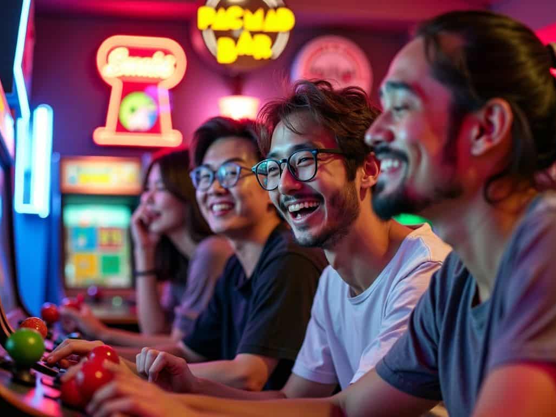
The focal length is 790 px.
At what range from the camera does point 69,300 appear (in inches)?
165

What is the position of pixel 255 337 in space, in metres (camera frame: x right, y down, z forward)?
(-0.07, 0.41, 2.51)

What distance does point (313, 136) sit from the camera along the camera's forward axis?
220 cm

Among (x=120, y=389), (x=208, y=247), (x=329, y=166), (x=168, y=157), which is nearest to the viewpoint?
(x=120, y=389)

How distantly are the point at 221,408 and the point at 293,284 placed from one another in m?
1.19

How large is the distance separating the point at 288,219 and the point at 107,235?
4.15m

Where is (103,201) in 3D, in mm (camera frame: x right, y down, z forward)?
(-1356, -53, 6190)

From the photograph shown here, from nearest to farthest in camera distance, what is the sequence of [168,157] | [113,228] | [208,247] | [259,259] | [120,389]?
1. [120,389]
2. [259,259]
3. [208,247]
4. [168,157]
5. [113,228]

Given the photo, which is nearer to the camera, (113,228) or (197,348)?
(197,348)

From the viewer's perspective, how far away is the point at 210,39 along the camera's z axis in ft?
22.7

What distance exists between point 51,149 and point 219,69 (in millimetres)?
1766

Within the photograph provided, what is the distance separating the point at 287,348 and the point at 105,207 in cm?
396

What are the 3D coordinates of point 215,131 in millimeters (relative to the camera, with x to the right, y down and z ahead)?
(-254, -317, 3235)

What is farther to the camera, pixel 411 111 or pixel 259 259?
pixel 259 259

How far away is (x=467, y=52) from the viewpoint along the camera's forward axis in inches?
49.8

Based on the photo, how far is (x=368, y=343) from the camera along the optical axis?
84.0 inches

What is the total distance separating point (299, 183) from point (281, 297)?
1.76 ft

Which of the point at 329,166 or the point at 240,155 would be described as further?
the point at 240,155

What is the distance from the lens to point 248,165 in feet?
10.2

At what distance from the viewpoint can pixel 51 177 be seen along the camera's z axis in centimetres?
615

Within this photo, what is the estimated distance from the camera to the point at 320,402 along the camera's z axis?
166 cm

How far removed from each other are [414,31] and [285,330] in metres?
1.36

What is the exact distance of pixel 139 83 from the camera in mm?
7316
